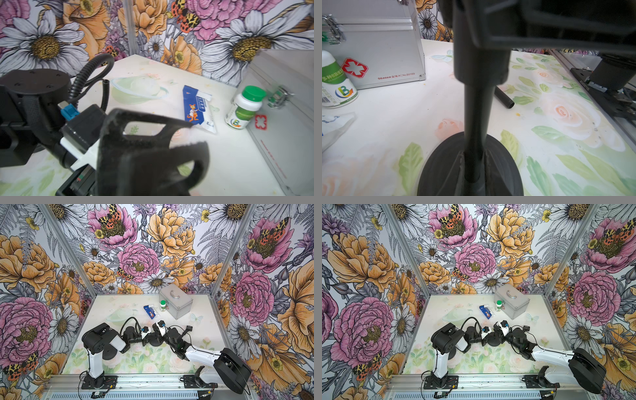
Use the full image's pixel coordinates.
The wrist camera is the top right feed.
the point at column 551, row 182 depth from viewpoint: 5.3 inches
the loose black tube at column 504, row 98 camera distance: 9.1 inches
distance between the point at column 408, row 175 and the loose black tube at column 504, row 98: 7.6 inches
the point at column 401, row 38 depth from viewpoint: 8.8 inches
the point at column 378, row 98 camera depth: 9.1 inches
camera-to-point at column 602, row 134 distance: 7.5 inches
depth separation the point at column 408, row 175 to the point at column 411, row 131: 1.8 inches
